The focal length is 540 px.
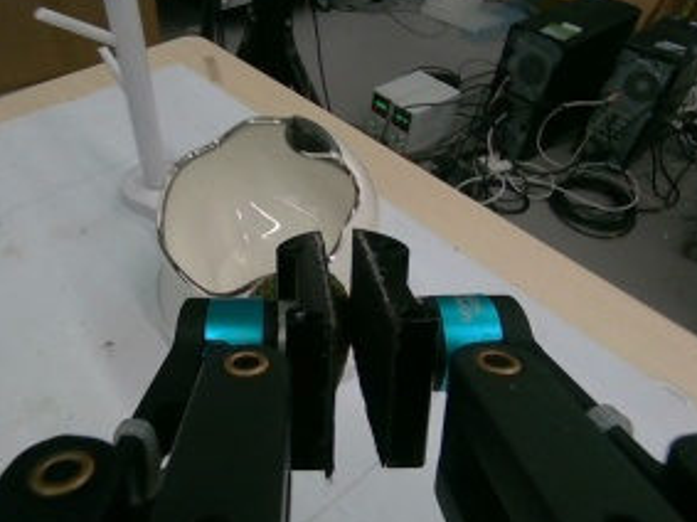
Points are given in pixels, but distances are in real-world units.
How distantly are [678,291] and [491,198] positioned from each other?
46.9 cm

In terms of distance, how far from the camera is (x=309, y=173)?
1.088 feet

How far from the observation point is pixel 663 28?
1.526 metres

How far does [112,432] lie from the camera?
11.41 inches

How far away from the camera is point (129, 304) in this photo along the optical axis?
0.353 meters

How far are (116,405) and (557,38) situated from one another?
4.758 feet

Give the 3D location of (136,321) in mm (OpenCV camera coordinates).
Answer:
(-142, 40, 343)

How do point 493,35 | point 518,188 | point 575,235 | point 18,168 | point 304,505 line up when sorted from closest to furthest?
point 304,505
point 18,168
point 575,235
point 518,188
point 493,35

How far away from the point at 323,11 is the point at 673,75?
1.449 meters

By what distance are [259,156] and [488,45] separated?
83.02 inches

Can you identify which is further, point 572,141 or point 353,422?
point 572,141

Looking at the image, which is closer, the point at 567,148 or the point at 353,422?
the point at 353,422

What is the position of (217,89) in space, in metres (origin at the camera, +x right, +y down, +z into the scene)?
(-0.140, -0.184, 0.560)

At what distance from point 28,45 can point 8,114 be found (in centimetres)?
144.9

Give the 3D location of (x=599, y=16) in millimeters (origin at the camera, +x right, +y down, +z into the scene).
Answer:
(678, -670, 1542)

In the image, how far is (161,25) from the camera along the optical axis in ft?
6.777

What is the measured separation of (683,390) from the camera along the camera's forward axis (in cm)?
35.8

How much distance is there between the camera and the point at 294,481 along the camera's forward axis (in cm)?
28.4

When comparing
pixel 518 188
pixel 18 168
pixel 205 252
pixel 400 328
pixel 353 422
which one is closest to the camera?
pixel 400 328

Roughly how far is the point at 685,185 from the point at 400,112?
0.832m

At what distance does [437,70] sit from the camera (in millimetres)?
2020

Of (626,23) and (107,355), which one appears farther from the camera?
(626,23)

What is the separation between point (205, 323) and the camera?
0.291 ft
